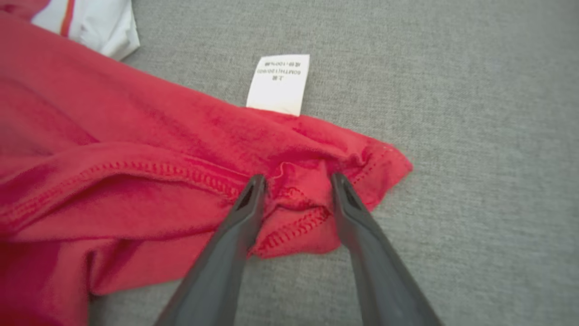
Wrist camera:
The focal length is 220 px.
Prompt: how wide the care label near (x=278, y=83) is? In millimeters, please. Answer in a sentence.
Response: To grasp the care label near (x=278, y=83), the gripper must open about 27 millimeters.

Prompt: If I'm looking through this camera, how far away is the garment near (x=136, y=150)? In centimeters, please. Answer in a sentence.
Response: The distance from the camera to the garment near (x=136, y=150) is 9.9 centimeters.

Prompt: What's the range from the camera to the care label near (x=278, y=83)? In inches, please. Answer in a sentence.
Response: From the viewpoint of this photo, the care label near (x=278, y=83) is 4.3 inches away.

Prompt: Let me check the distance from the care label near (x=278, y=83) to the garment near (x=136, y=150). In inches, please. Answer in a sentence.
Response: The distance from the care label near (x=278, y=83) to the garment near (x=136, y=150) is 2.8 inches.

